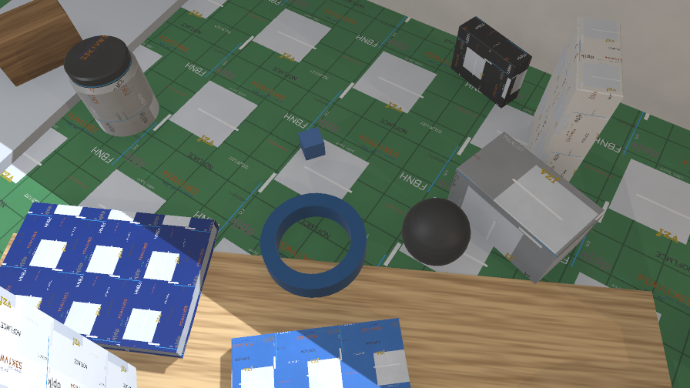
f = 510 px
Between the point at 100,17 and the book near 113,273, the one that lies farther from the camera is the point at 100,17.
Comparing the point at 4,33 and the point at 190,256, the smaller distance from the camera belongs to the point at 190,256.
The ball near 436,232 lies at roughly 0.467 m from the camera.
